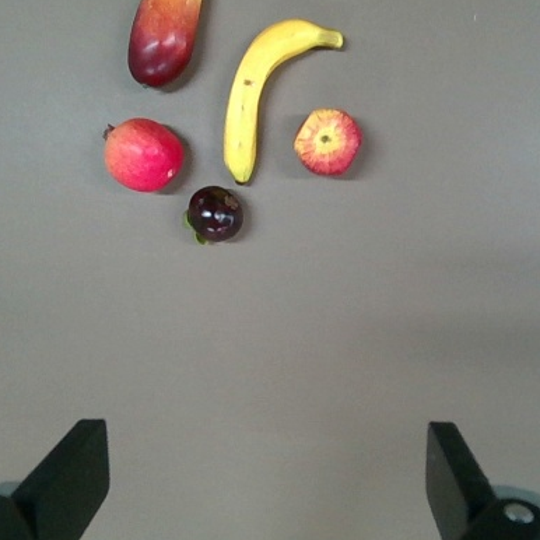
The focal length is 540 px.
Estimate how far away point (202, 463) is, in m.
0.654
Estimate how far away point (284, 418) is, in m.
0.642
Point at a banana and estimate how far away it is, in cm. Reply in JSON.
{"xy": [283, 39], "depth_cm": 56.4}
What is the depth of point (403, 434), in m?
0.635
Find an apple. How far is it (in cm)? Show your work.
Location: (329, 137)
Endpoints: (313, 170), (343, 110)
Span in pixels = sqrt((343 - 313)^2 + (170 - 110)^2) = 67 px
True span: about 6.7 cm
Depth = focal length * true span / span in pixels = 540 * 6.7 / 67 = 54.0 cm
